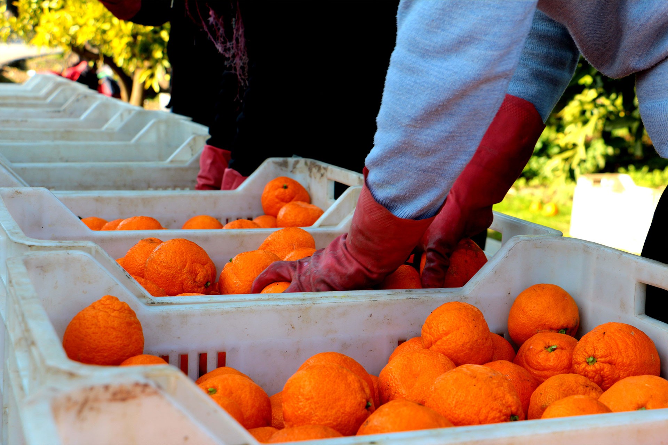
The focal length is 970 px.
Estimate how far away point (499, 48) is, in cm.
91.1
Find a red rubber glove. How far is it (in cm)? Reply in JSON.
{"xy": [481, 185], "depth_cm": 122.4}
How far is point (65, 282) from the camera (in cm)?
103.1
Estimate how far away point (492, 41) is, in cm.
90.7
